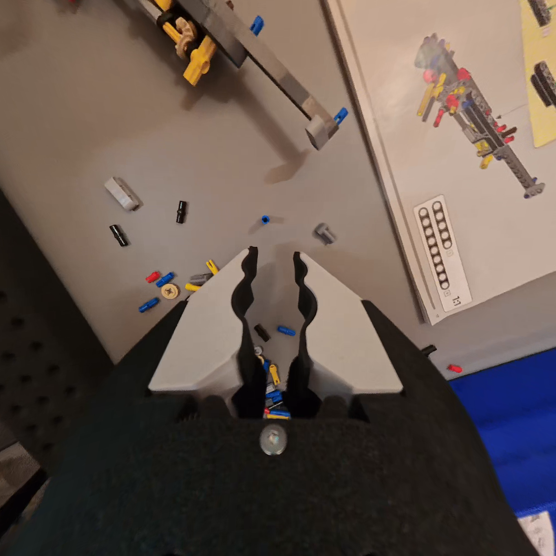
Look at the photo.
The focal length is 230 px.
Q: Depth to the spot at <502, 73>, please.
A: about 15.5 cm
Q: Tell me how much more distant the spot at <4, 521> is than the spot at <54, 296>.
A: about 22.2 cm
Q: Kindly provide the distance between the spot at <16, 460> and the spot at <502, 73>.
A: about 192.9 cm
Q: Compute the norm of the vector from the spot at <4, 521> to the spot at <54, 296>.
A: about 54.7 cm
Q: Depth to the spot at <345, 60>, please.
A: about 15.0 cm
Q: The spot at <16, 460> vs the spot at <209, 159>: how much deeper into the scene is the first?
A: about 92.3 cm
